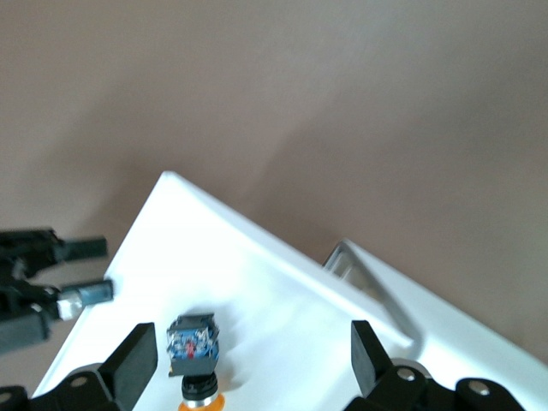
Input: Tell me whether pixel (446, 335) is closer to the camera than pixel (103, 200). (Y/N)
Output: Y
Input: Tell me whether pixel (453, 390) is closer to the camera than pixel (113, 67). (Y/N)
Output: Y
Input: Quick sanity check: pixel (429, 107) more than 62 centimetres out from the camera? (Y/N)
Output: N
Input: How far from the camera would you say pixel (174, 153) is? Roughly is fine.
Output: 46 centimetres
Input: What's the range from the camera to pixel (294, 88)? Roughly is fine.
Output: 45 centimetres
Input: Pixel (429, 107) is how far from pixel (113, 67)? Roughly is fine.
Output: 44 centimetres
